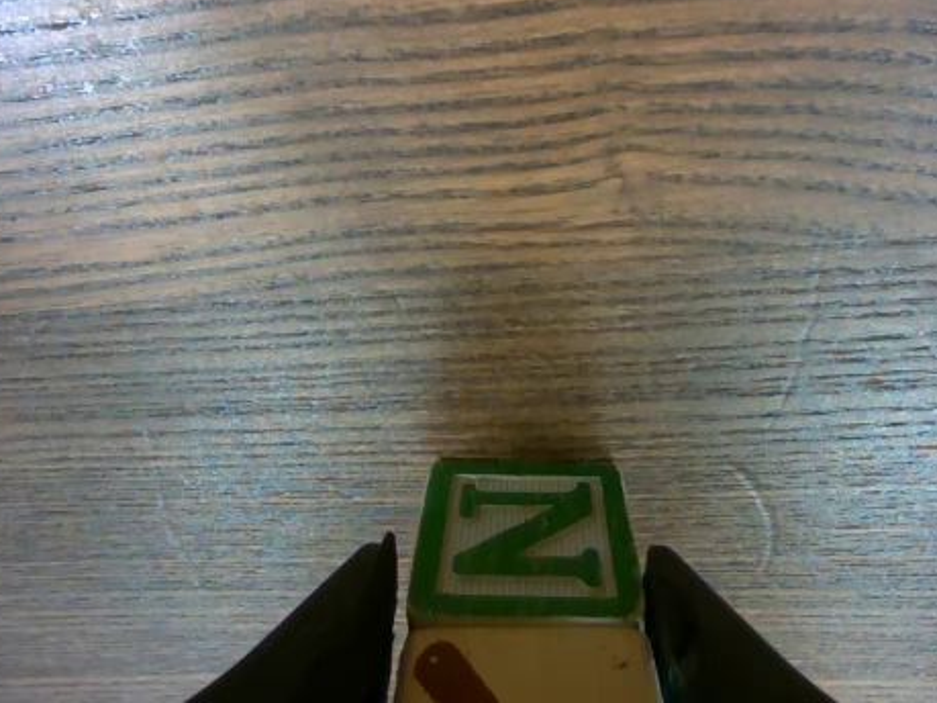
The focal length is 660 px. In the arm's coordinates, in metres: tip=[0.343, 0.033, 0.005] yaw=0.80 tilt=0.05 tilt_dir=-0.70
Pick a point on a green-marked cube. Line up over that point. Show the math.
Green-marked cube: at (527, 556)
Going straight down, the gripper lands at: (516, 498)
Error right in the picture ≈ 0.002 m
Error up in the picture ≈ 0.011 m, after correcting for the viewing angle (in raw pixels, the point is below the landing spot)
Picture right, in the arm's axes = (cos(yaw), sin(yaw)) = (cos(0.80), sin(0.80)) = (0.697, 0.717)
Picture up, in the arm's axes = (-sin(yaw), cos(yaw)) = (-0.717, 0.697)
Move = error right × picture right + error up × picture up = 0.002 × (0.697, 0.717) + 0.011 × (-0.717, 0.697) = (-0.006, 0.009) m
Goal = tip + move = (0.343, 0.033) + (-0.006, 0.009) = (0.337, 0.042) m
Distance to move = √((-0.006)² + 0.009²) = 0.011 m
Lined up before moving (within 0.02 m)? 0.011 < 0.02, so yes
